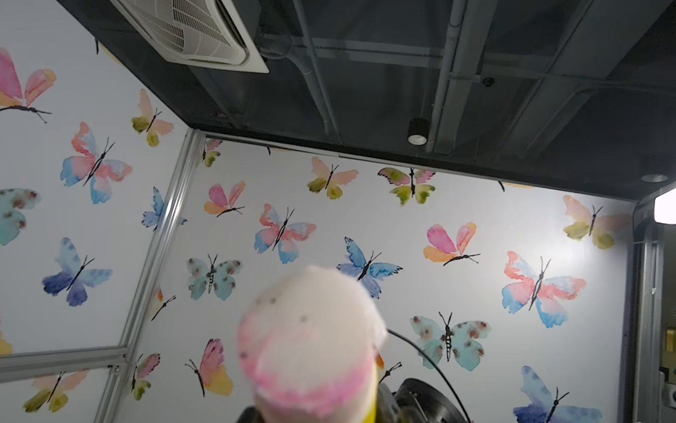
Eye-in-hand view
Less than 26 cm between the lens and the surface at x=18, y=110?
no
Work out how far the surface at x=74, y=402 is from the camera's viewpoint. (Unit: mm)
682
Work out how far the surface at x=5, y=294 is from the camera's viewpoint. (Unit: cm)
54.3
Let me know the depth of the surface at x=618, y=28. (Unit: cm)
208.3
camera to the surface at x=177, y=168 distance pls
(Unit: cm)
87.7
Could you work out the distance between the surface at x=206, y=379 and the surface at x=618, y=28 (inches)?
105.8
